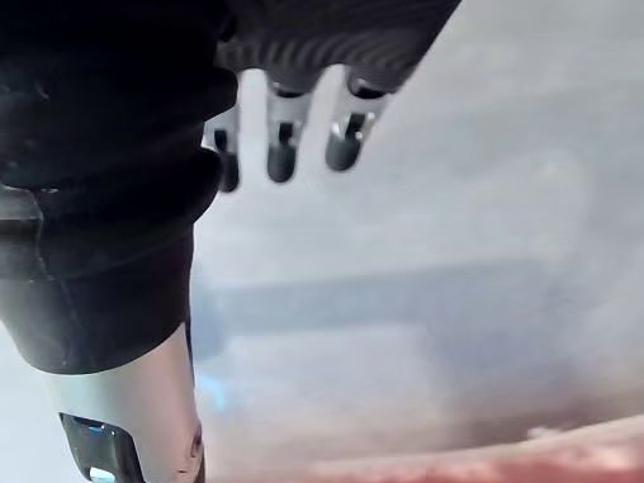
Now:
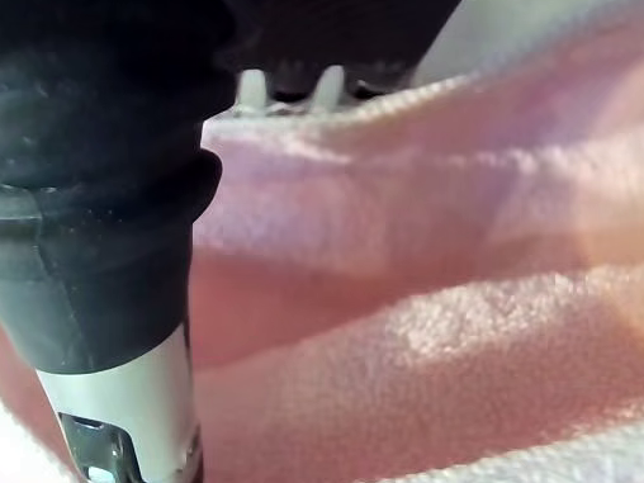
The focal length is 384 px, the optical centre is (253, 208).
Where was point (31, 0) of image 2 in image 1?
on the gripper
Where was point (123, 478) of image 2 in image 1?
on the gripper
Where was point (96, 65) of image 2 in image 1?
on the gripper
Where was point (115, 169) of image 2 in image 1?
on the gripper
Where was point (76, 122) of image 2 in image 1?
on the gripper
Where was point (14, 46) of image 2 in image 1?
on the gripper
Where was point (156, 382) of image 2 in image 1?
on the gripper
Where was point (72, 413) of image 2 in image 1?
on the gripper
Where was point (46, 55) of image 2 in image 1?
on the gripper
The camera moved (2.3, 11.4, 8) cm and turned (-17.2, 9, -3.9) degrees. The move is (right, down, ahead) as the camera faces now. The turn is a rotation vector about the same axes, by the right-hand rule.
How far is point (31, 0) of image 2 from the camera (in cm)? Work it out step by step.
In image 1: it moves with the camera, so can't triangulate
Depth by eye ~ 4.1 cm
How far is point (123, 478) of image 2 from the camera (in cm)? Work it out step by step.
In image 1: it moves with the camera, so can't triangulate
Depth by eye ~ 7.5 cm
